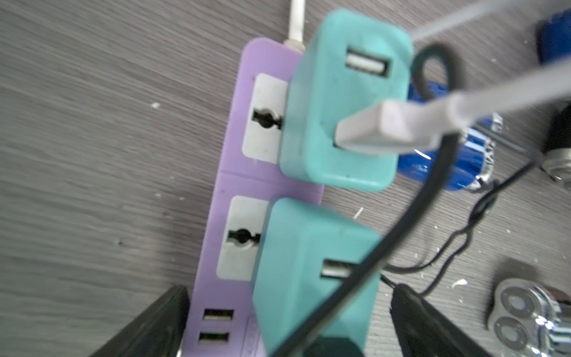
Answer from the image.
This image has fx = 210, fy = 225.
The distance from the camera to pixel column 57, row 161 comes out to 10 centimetres.
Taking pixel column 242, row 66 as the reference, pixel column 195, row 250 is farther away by 3 centimetres.
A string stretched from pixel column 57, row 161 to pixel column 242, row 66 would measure 9 centimetres.
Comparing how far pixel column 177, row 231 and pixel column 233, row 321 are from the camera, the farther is pixel column 177, row 231.
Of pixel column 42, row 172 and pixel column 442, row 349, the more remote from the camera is pixel column 42, row 172.
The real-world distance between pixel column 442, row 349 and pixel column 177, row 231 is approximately 11 centimetres.
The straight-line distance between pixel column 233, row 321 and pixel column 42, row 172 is 10 centimetres.
